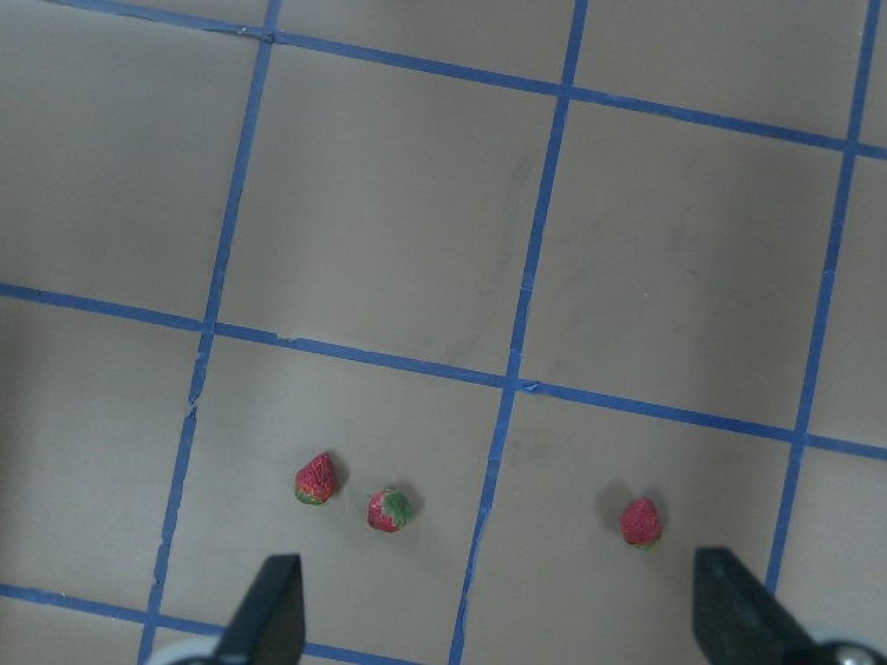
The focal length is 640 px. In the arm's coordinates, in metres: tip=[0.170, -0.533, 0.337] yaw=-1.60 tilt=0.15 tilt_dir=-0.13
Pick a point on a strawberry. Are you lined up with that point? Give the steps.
Strawberry: at (315, 478)
Going straight down, the gripper lands at: (460, 427)
Error right in the picture: about -0.113 m
Error up in the picture: about -0.035 m
Picture right, in the arm's axes = (cos(yaw), sin(yaw)) = (cos(-1.60), sin(-1.60)) = (-0.029, -1.000)
Picture up, in the arm's axes = (-sin(yaw), cos(yaw)) = (1.000, -0.029)
Move = error right * picture right + error up * picture up = -0.113 * (-0.029, -1.000) + (-0.035) * (1.000, -0.029) = (-0.032, 0.114) m
Target = tip + move = (0.170, -0.533) + (-0.032, 0.114) = (0.138, -0.419) m
Distance to move = sqrt((-0.032)^2 + 0.114^2) = 0.118 m
Lined up (within 0.02 m)? 0.118 >= 0.02, so no
